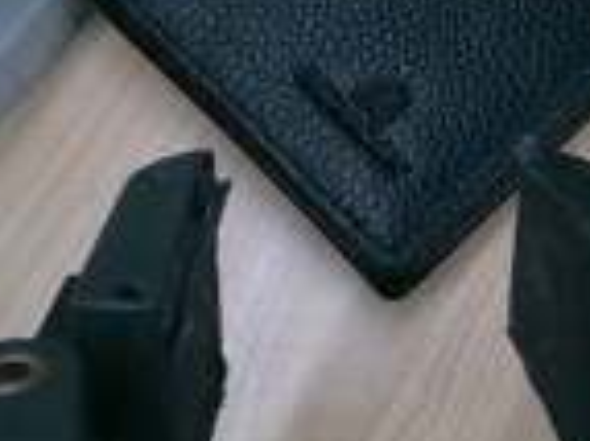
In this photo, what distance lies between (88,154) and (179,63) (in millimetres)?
28

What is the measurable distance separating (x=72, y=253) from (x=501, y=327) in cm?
8.3

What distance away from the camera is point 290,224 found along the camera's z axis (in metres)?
0.174

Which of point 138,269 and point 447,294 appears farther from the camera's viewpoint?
point 447,294

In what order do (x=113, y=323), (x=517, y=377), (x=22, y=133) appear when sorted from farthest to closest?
(x=22, y=133)
(x=517, y=377)
(x=113, y=323)

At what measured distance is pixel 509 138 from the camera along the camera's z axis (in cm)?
16.3

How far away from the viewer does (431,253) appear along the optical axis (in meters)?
0.160

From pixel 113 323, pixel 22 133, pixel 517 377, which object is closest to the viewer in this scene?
pixel 113 323

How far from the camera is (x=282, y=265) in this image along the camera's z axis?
0.171m

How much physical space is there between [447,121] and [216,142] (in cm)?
4.7

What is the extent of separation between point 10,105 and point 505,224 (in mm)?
103

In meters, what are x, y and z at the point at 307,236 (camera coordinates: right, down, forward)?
(0.002, 0.003, 0.173)

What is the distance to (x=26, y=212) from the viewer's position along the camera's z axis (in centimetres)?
17.7

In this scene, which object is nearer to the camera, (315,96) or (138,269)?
(138,269)

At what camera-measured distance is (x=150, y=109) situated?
184mm

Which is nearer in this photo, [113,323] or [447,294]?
[113,323]

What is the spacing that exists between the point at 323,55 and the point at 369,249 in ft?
0.126

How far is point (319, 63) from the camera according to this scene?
169 mm

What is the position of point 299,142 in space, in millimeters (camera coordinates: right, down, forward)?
(1, -15, 164)

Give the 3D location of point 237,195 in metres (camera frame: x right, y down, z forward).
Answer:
(-0.012, -0.005, 0.177)

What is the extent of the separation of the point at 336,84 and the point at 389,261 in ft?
0.115

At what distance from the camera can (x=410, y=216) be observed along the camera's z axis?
159 millimetres

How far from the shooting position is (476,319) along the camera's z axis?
166 mm
